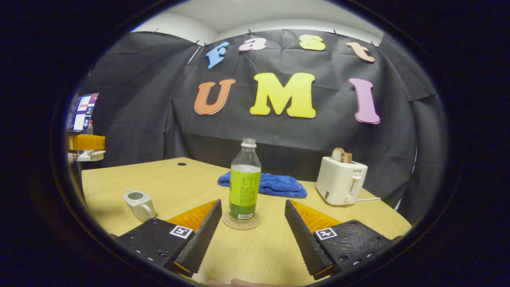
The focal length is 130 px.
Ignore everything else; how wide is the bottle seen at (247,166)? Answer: Around 55 mm.
